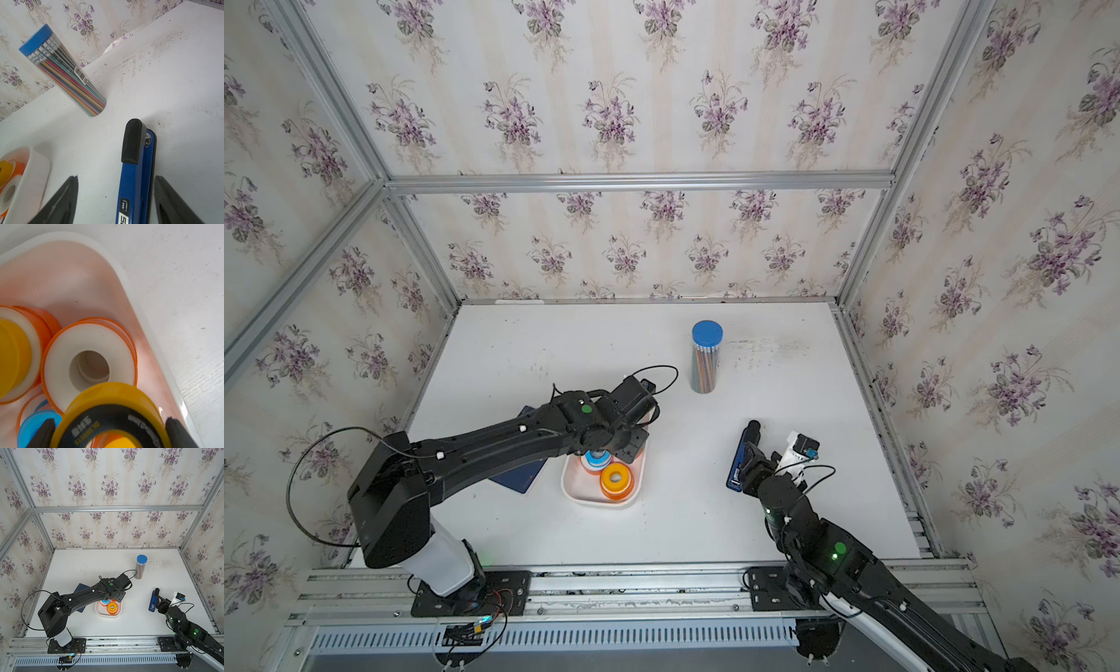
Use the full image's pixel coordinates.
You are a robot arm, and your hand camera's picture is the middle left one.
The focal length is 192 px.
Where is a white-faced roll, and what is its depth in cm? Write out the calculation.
Position in the image: (61, 365)
Opposite edges: (41, 377), (133, 343)
Size in pixels = √((133 − 41)² + (377 − 343)²) = 98 px
Actual size ≈ 7.2 cm
Depth = focal length × actual size ÷ size in pixels = 192 × 7.2 ÷ 98 = 14.1 cm
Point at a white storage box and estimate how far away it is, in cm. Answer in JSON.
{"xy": [122, 275], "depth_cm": 12.2}
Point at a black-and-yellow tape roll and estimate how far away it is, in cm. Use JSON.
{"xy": [115, 397], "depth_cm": 8.0}
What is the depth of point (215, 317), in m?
0.181
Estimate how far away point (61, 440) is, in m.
0.078
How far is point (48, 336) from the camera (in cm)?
15.8
